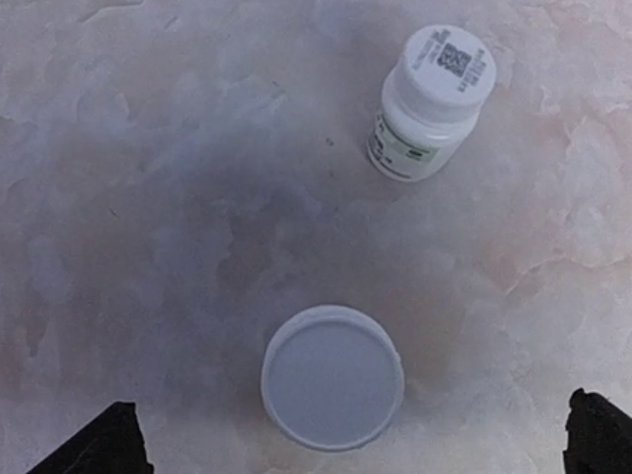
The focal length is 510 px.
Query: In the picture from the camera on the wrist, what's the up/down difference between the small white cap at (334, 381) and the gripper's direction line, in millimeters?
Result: 6 mm up
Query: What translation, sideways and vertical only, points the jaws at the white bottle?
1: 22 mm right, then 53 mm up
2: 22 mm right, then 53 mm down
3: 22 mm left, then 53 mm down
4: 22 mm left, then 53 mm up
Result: 1
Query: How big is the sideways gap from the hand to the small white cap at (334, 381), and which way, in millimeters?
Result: 4 mm left
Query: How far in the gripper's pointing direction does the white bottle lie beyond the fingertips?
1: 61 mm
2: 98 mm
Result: 1
